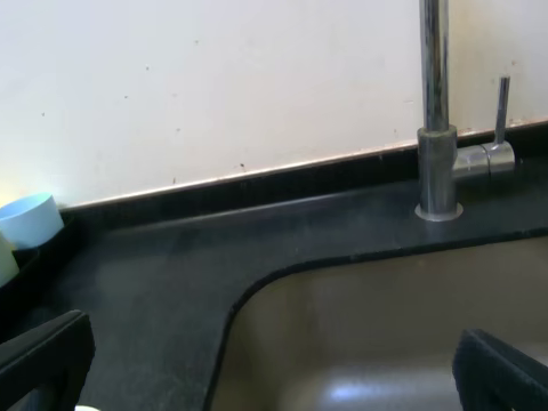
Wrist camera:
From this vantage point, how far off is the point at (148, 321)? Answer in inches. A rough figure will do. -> I'd say 14 in.
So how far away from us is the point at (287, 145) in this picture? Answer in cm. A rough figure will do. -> Roughly 51 cm.
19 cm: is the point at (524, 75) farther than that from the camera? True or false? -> True.
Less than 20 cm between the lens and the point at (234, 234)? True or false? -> False.
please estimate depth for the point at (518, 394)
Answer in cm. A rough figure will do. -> Estimated at 7 cm.
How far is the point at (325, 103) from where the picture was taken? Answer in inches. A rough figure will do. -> I'd estimate 19 in.
